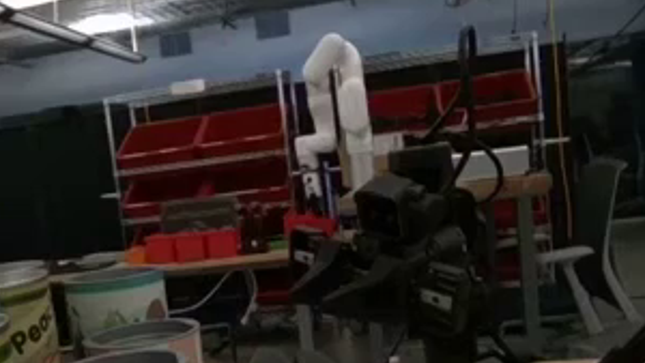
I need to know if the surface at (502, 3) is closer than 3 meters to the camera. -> Nope.
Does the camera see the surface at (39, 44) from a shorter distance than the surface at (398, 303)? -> Nope.
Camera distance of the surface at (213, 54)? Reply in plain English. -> The depth of the surface at (213, 54) is 5.61 meters.
